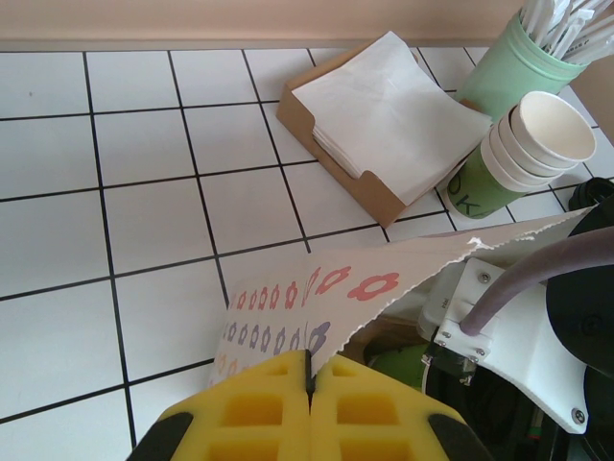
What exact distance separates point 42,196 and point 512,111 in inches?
18.96

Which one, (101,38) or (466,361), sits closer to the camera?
(466,361)

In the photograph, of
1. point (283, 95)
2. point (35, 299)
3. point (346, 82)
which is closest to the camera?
point (35, 299)

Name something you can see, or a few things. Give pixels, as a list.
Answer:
- paper bag [318,289]

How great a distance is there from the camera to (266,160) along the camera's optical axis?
18.14 inches

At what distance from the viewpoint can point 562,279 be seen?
0.116 meters

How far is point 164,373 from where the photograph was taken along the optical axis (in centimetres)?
33.6

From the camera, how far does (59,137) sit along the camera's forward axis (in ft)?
1.338

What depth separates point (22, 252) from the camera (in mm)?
350

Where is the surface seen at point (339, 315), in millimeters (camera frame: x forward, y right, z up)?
(99, 9, -22)

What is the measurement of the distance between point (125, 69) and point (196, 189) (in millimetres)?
192

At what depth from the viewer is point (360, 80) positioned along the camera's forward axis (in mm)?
492

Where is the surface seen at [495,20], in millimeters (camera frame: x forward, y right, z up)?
(687, 348, 387)

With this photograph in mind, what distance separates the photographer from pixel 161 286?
1.206 feet

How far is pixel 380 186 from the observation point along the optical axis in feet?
1.376

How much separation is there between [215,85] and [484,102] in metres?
0.359

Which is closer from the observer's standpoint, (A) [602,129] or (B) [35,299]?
(B) [35,299]
